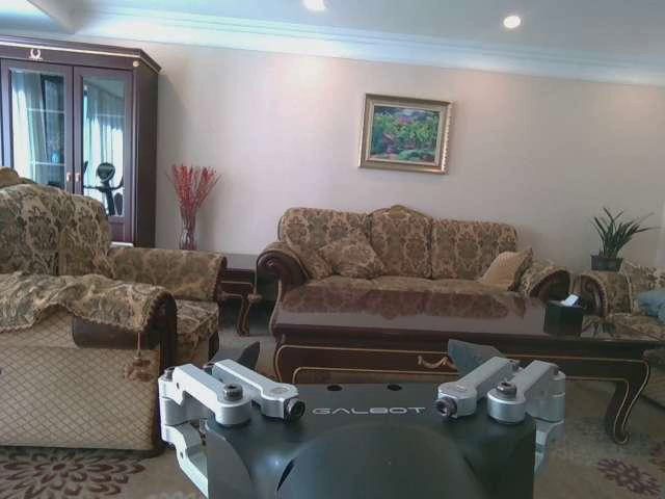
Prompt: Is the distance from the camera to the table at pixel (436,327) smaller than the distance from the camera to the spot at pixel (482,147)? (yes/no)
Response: yes

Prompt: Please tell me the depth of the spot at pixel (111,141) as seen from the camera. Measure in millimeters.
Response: 3220 millimeters from the camera.

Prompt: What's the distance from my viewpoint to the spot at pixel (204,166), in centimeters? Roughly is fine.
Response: That's 363 centimeters.

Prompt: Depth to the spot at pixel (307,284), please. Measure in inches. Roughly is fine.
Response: Its depth is about 113 inches.

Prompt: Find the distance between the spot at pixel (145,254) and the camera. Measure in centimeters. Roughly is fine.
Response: It's 229 centimeters away.

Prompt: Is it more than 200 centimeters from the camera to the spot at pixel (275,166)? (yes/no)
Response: yes

